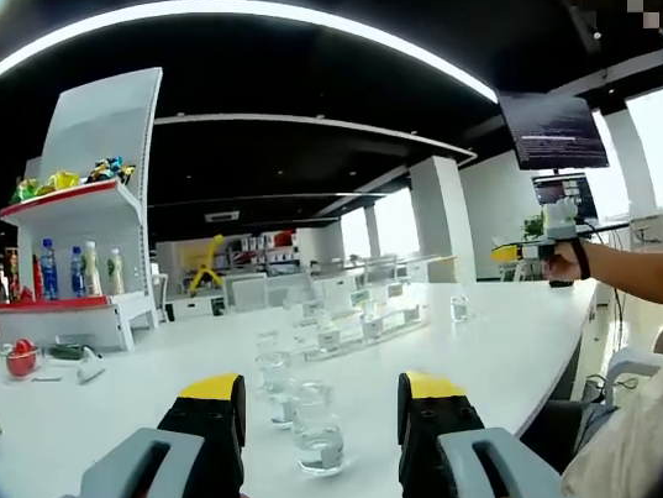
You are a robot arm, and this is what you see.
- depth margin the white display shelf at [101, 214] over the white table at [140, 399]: 42 cm
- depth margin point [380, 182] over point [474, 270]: 104 cm
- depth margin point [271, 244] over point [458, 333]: 523 cm
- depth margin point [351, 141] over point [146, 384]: 352 cm
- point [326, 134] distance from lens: 358 cm
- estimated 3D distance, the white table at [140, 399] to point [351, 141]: 412 cm
